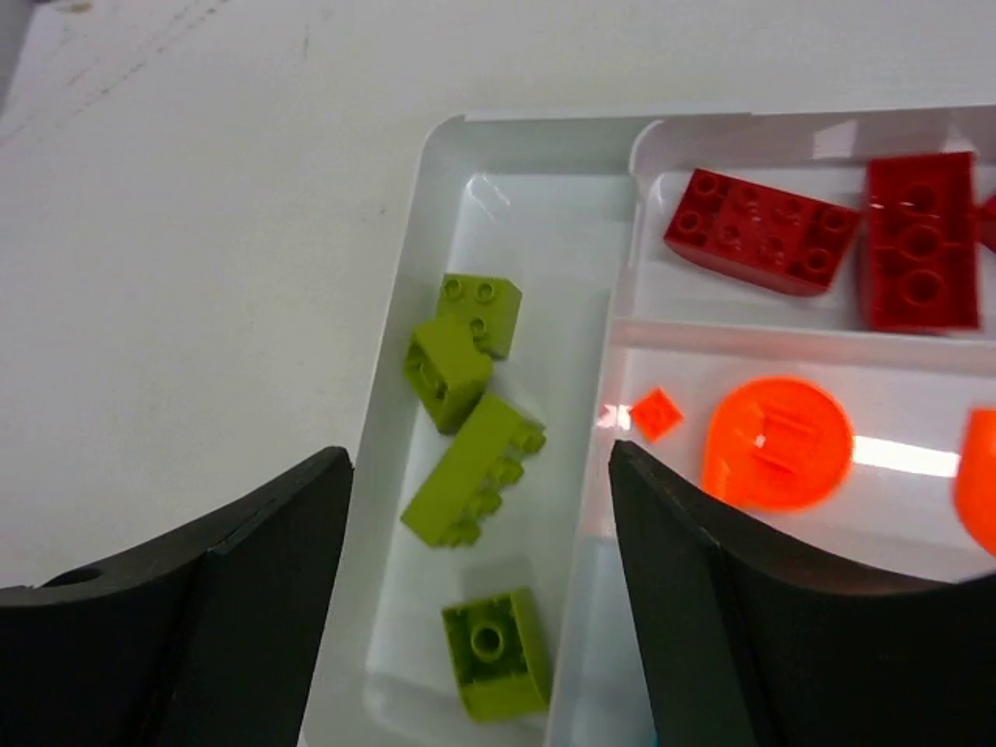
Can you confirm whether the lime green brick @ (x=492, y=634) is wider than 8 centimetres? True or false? False
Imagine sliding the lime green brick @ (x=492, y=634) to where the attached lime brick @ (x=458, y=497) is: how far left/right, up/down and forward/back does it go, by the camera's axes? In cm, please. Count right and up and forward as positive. (-1.3, 5.2, 0.2)
